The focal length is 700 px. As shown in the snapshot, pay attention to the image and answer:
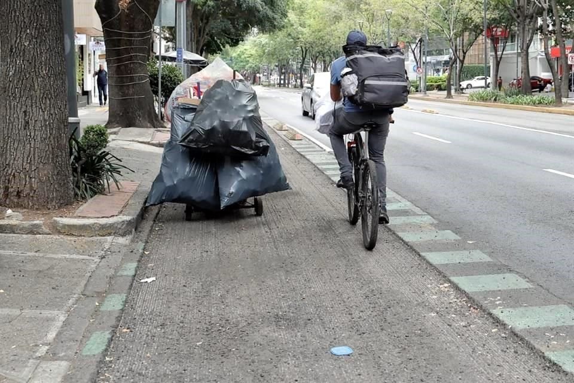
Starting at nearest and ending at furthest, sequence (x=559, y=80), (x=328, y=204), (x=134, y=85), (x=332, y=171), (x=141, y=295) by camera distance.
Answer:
(x=141, y=295) < (x=328, y=204) < (x=332, y=171) < (x=134, y=85) < (x=559, y=80)

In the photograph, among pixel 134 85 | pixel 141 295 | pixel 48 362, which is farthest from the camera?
pixel 134 85

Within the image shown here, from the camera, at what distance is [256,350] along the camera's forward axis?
400cm

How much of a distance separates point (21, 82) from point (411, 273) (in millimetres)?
4101

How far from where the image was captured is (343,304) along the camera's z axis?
15.8 ft

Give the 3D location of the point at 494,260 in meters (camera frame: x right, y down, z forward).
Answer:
(1.73, 0.57, 5.88)

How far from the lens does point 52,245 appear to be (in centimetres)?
616

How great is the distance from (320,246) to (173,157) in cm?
192

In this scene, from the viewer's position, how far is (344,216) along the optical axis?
25.4 ft

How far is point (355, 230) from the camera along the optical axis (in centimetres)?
704

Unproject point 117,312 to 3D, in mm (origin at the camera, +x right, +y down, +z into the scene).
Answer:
(-1124, 803, 4672)

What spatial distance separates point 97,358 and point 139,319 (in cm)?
66

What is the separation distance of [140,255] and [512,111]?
2642 centimetres

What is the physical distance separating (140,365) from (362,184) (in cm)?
317

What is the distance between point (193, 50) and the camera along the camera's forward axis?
4309cm

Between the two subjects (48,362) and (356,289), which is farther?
(356,289)

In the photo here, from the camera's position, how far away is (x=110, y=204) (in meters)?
7.43

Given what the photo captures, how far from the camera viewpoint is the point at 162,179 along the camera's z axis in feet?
23.5

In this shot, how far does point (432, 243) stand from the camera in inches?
252

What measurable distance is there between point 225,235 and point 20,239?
1.89 m

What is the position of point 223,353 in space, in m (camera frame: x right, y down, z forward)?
(-0.36, 0.91, 3.97)

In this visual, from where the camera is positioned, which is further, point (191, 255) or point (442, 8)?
point (442, 8)
